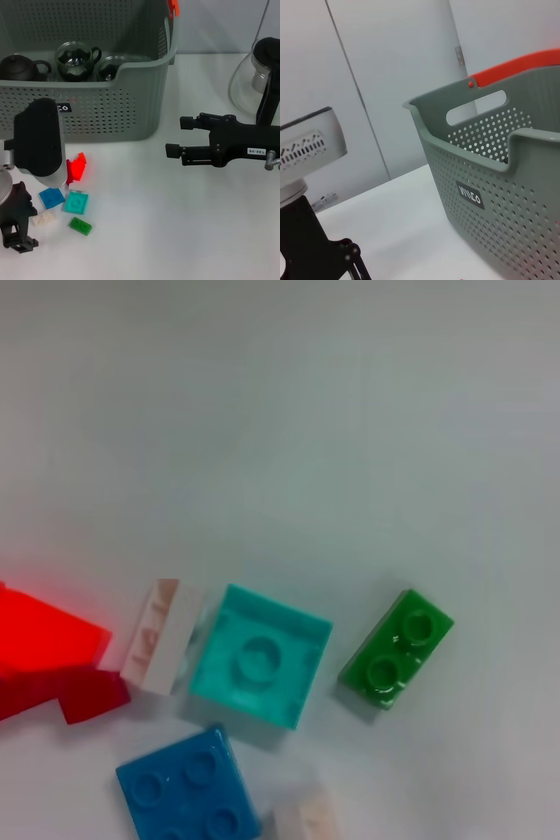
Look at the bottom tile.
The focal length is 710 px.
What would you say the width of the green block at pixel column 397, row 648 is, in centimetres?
1.6 centimetres
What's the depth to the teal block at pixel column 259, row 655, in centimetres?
I'd say 19.9 centimetres.
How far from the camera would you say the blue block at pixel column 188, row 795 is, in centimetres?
Maybe 19.4 centimetres.
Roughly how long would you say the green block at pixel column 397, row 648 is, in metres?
That's around 0.033 metres.
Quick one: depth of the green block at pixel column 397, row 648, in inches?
Roughly 7.8 inches from the viewpoint.
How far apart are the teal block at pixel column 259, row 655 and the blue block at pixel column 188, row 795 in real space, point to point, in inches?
It's about 1.7 inches.
